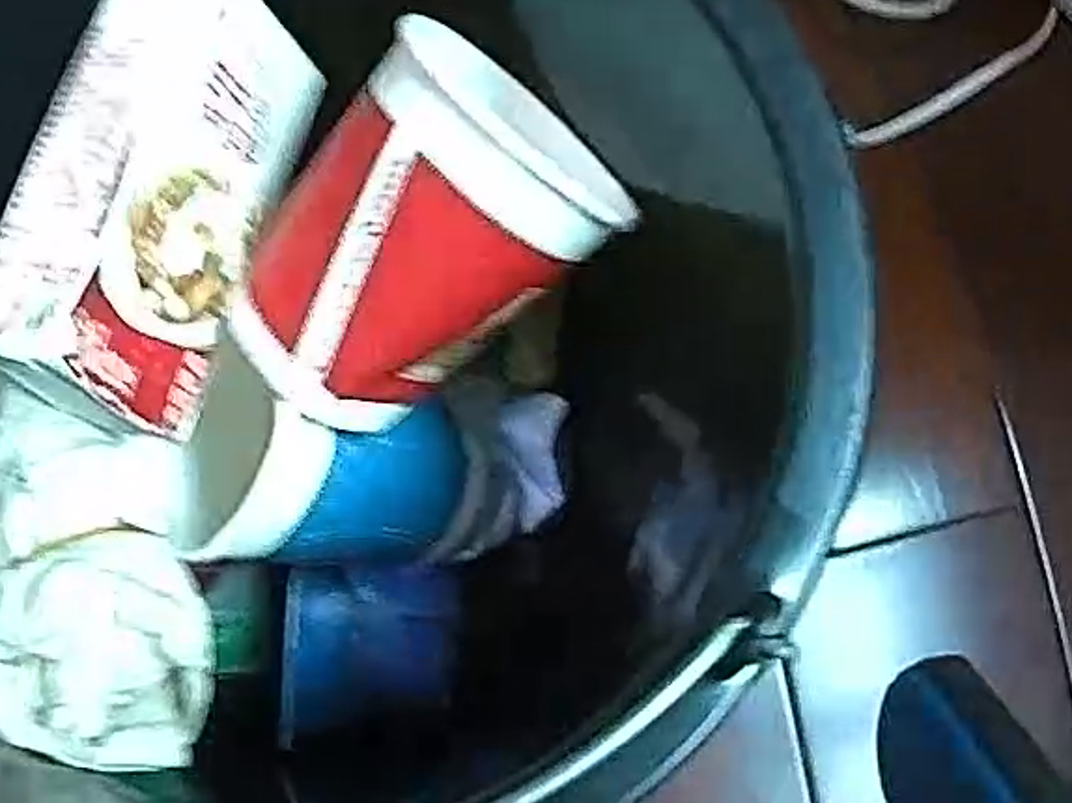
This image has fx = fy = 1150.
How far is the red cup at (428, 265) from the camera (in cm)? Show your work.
Physical size ≈ 5.7 cm
Edge pixels: (322, 146), (489, 334)
Apparent size = sqrt((489 - 322)^2 + (334 - 146)^2) = 251 px
Depth = focal length * physical size / apparent size = 1150 * 5.7 / 251 = 26.1 cm
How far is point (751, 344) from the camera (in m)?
0.222
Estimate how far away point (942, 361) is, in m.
0.437
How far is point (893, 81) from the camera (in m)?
0.481
